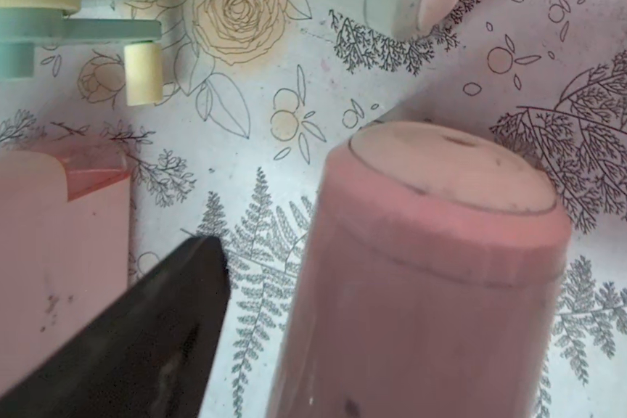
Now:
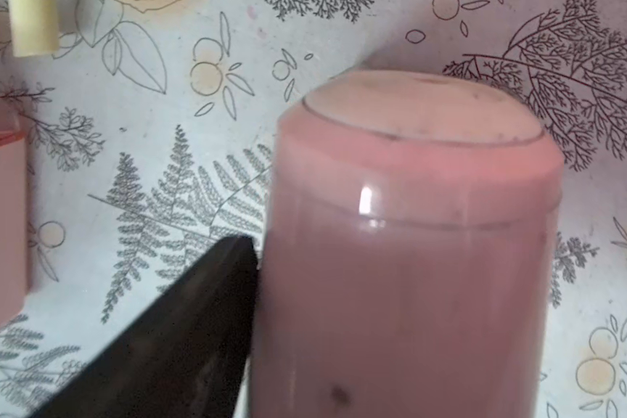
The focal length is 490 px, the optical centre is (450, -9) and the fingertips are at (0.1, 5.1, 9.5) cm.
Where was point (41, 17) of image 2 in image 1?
[150, 72]
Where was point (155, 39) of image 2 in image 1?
[241, 89]
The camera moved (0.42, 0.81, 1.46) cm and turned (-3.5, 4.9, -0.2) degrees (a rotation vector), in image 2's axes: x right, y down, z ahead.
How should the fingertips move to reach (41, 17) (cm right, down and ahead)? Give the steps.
Same point in image 1: (150, 72)
Lens distortion: small
Without the rotation = (150, 72) rotated by (3.5, -4.9, 0.2) degrees = (92, 44)
Shift in x = 92 - 41 = 51 px
Pixels from centre = 92 - 450 = -358 px
Depth = (focal length * move right - pixels from centre * move ahead) / shift = (490 * 0.42 - (-358) * 1.46) / 51 = (205.8 - (-522.68)) / 51 = 728.48 / 51 = 14.3 cm
Right of the camera = (x - centre x) * depth / focal length = (41 - 450) * 14.3 / 490 = -11.9 cm
Down from the camera = (y - centre y) * depth / focal length = (17 - (-9)) * 14.3 / 490 = 0.8 cm
Offset = (right, down, depth) - fingertips = (-11.9, 0.8, 14.3) - (0.1, 5.1, 9.5) = (-12.0, -4.3, 4.8) cm
Between the fingers? no
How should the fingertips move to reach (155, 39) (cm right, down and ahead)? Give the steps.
Same point in image 1: (241, 89)
Lens distortion: small
Without the rotation = (241, 89) rotated by (3.5, -4.9, 0.2) degrees = (192, 61)
Shift in x = 192 - 155 = 37 px
Pixels from centre = 192 - 450 = -258 px
Depth = (focal length * move right - pixels from centre * move ahead) / shift = (490 * 0.42 - (-258) * 1.46) / 37 = (205.8 - (-376.68)) / 37 = 582.48 / 37 = 15.7 cm
Right of the camera = (x - centre x) * depth / focal length = (155 - 450) * 15.7 / 490 = -9.5 cm
Down from the camera = (y - centre y) * depth / focal length = (39 - (-9)) * 15.7 / 490 = 1.5 cm
Offset = (right, down, depth) - fingertips = (-9.5, 1.5, 15.7) - (0.1, 5.1, 9.5) = (-9.6, -3.6, 6.2) cm
Between the fingers? no
